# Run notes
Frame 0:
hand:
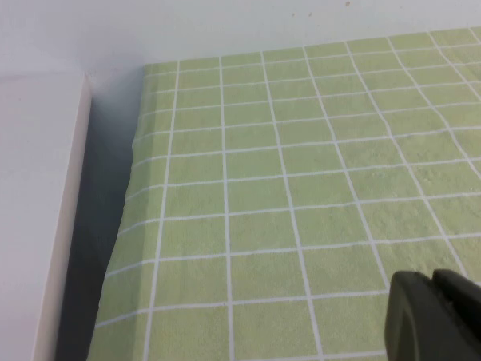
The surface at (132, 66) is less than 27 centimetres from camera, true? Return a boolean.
false
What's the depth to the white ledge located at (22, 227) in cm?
around 40.7 centimetres
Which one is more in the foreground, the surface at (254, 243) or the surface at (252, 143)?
the surface at (254, 243)
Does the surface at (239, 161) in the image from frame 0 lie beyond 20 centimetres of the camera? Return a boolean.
true
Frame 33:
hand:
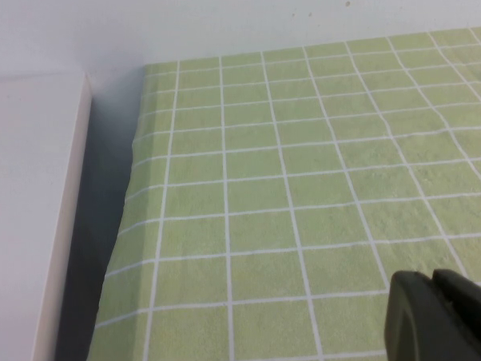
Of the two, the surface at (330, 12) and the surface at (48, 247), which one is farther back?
the surface at (330, 12)
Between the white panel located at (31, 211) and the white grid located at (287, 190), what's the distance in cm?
around 22.4 centimetres
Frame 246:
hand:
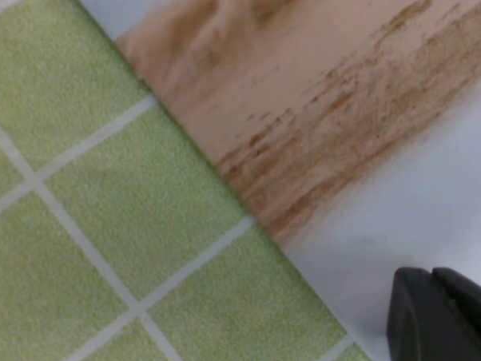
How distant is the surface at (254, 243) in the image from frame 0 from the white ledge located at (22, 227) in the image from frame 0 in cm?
around 20.0 centimetres
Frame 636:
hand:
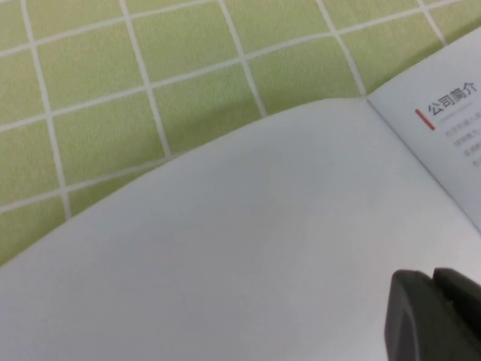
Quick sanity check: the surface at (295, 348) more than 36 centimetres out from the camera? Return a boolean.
false
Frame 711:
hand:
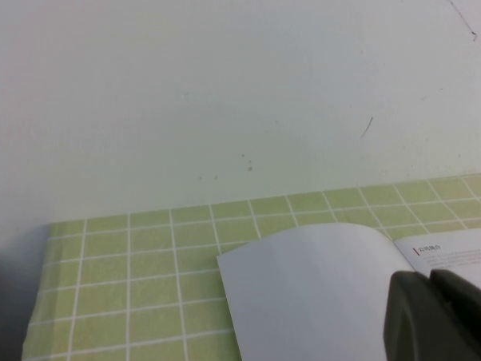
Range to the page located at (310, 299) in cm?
around 49.3 centimetres
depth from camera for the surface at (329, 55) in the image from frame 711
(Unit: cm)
around 55.1 centimetres
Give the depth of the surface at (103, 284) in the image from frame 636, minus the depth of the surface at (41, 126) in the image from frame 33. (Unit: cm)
-30.0 centimetres
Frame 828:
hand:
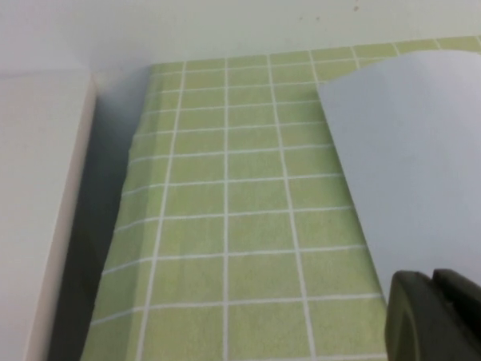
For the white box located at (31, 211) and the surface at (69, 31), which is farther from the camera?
the surface at (69, 31)
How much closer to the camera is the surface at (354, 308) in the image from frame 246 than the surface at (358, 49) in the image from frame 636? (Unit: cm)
14.8 centimetres
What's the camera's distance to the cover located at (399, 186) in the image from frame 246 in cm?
around 14.2 centimetres
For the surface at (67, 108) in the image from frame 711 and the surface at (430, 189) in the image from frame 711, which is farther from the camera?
the surface at (430, 189) in the image from frame 711
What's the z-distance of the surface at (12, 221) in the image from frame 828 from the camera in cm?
around 40.9 centimetres
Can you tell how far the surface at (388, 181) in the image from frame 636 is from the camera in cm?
around 24.9 centimetres
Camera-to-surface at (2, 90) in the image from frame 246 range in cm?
around 13.8 centimetres
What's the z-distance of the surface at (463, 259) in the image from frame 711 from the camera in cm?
around 54.4 centimetres
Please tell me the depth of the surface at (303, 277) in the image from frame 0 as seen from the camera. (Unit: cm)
around 32.7 centimetres
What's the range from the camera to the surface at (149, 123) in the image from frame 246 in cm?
around 14.1 centimetres
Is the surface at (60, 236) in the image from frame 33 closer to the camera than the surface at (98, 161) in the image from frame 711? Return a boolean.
true
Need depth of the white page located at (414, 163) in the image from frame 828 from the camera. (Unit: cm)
around 41.8 centimetres
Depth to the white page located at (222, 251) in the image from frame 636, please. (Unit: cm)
around 23.6 centimetres
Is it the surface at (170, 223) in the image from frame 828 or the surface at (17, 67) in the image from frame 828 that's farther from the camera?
the surface at (17, 67) in the image from frame 828
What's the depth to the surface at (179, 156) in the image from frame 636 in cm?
around 25.9 centimetres
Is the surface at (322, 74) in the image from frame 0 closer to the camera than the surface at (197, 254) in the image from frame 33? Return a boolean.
false
